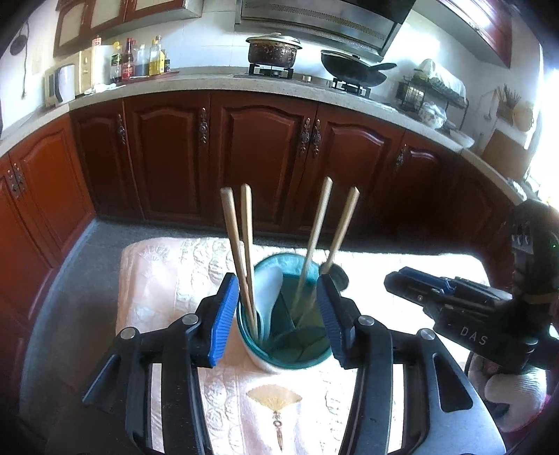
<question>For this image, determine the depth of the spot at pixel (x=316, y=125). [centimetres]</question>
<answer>It's roughly 74.8 centimetres from the lens.</answer>
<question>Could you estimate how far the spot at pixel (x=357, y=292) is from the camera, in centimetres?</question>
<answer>About 35.5 centimetres.</answer>
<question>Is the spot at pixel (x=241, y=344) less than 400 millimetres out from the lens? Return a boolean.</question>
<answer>True</answer>
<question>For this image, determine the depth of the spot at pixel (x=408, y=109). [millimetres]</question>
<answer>1007 millimetres from the camera.</answer>
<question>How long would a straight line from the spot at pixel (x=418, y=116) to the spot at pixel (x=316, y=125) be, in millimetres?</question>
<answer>About 670 millimetres.</answer>
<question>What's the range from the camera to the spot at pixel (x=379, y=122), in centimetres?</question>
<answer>Estimated at 72.1 centimetres.</answer>
